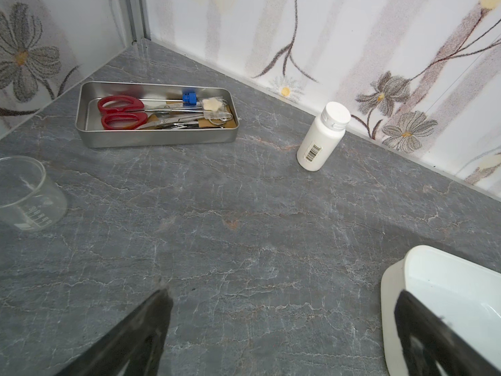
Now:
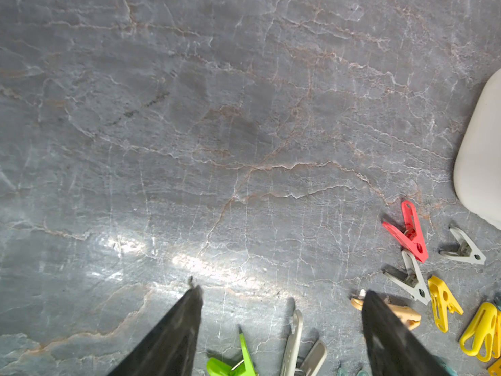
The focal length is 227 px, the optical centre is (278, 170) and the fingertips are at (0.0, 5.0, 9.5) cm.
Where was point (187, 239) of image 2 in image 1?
out of view
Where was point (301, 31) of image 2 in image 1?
[238, 299]
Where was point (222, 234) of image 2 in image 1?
out of view
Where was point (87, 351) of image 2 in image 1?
out of view
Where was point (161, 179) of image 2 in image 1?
out of view
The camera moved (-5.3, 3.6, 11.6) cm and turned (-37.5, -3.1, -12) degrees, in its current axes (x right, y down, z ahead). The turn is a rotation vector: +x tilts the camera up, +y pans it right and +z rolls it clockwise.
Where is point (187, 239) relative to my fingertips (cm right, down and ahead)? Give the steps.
In image 1: out of view, so can't triangulate
Estimated depth ≈ 14.7 cm
Right of the camera ≈ -5.9 cm
Down from the camera ≈ 4.2 cm
From the fingertips = (right, down, depth) - fingertips = (-5.9, 4.2, 14.7) - (0.0, 5.0, 9.5) = (-5.9, -0.8, 5.2) cm
Is that point where the fingertips would close? no
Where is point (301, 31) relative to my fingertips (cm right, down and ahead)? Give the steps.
In image 1: (238, 299)
Lens distortion: small, but non-square pixels can throw off triangulation
Estimated depth ≈ 15.8 cm
Right of the camera ≈ 1.6 cm
Down from the camera ≈ -9.1 cm
From the fingertips = (right, down, depth) - fingertips = (1.6, -9.1, 15.8) - (0.0, 5.0, 9.5) = (1.6, -14.1, 6.3) cm
Is that point where the fingertips would close? no
